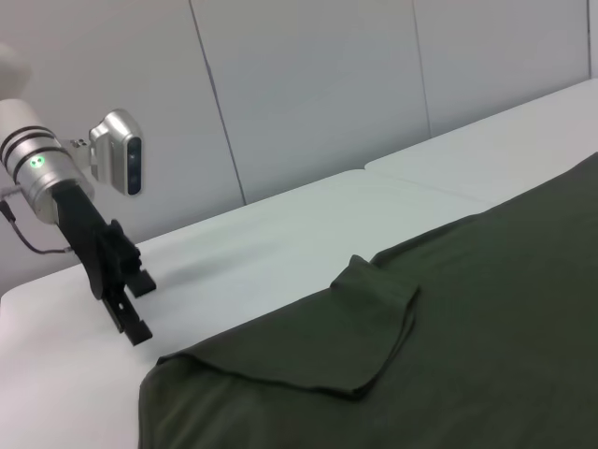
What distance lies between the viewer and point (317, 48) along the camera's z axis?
0.97 meters

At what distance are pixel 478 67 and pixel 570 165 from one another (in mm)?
409

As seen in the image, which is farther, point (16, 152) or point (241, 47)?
point (241, 47)

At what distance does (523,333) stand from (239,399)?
227 millimetres

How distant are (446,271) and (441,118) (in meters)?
0.62

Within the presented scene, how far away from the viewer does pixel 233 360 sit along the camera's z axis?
493 mm

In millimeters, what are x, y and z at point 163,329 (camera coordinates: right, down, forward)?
(-149, 110, 604)

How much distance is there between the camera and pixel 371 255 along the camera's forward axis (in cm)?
65.1

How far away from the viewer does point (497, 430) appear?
357 millimetres

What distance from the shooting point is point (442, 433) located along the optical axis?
36.5cm

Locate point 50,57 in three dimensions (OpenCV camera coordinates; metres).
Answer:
(-0.365, -0.243, 0.823)

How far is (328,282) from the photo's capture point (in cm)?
61.3

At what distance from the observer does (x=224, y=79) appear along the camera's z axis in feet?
3.04

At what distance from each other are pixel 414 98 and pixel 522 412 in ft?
2.63

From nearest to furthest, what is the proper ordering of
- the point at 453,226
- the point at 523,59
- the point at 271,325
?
1. the point at 271,325
2. the point at 453,226
3. the point at 523,59

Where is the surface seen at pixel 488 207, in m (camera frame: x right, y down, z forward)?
(0.229, -0.023, 0.707)

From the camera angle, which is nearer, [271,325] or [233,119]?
[271,325]

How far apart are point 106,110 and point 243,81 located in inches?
8.69

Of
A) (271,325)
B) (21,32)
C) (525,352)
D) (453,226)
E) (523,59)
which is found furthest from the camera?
(523,59)

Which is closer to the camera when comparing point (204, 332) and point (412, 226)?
point (204, 332)

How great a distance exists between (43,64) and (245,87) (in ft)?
0.99

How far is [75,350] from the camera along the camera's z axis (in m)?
0.60

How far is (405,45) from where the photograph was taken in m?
1.04
